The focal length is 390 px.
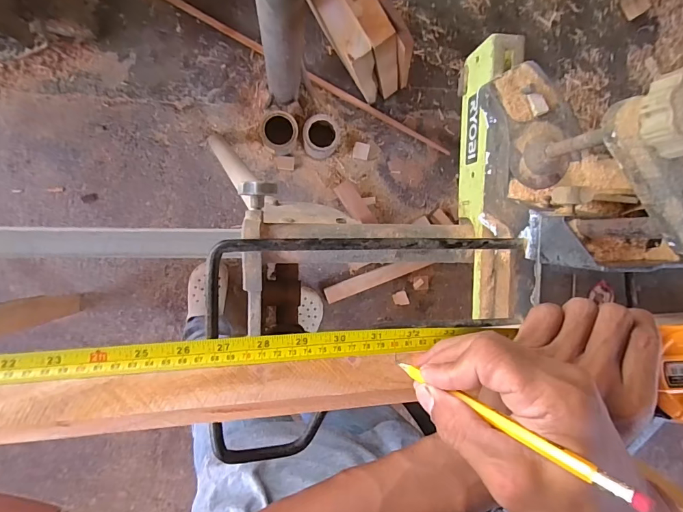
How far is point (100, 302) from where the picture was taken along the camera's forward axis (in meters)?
1.122

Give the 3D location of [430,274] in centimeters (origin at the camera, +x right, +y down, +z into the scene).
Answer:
(28.5, 6.1, 124.0)

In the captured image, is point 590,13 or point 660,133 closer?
point 660,133

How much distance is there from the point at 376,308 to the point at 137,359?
3.418 feet

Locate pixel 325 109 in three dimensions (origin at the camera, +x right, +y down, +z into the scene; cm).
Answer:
(-4.9, -44.4, 116.6)

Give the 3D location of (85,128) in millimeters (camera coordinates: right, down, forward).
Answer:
(-702, -350, 1057)

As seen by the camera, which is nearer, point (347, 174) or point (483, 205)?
point (483, 205)

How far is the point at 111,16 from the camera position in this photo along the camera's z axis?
1.009 meters

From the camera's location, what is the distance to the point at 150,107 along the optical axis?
1072 millimetres

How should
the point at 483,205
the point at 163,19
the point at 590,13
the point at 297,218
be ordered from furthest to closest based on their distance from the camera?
the point at 590,13
the point at 163,19
the point at 297,218
the point at 483,205

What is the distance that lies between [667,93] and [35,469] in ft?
5.164

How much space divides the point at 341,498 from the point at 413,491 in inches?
1.89

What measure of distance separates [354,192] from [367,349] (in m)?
0.951

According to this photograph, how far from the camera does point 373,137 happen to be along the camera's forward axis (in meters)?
1.194

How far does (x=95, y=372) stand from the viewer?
23.5 centimetres

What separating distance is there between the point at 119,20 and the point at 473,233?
111.2cm

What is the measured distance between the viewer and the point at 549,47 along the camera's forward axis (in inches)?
48.47

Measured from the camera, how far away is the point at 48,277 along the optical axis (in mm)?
1086

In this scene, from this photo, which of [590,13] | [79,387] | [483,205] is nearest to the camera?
[79,387]

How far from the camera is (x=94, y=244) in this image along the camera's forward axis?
15.01 inches

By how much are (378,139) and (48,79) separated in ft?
2.983

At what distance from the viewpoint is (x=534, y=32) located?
1.228m
